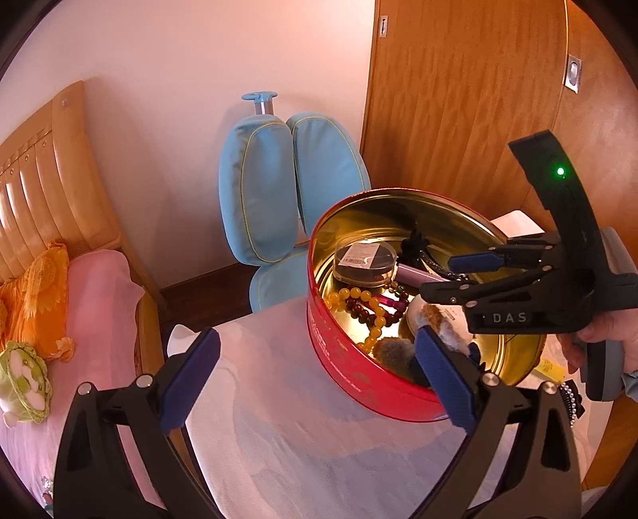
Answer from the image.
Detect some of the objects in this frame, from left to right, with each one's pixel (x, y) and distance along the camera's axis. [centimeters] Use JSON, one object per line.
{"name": "blue chair", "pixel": [273, 172], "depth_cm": 55.3}
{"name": "clear round plastic container", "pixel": [359, 261], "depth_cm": 26.8}
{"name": "red round tin", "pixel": [389, 215], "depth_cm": 31.8}

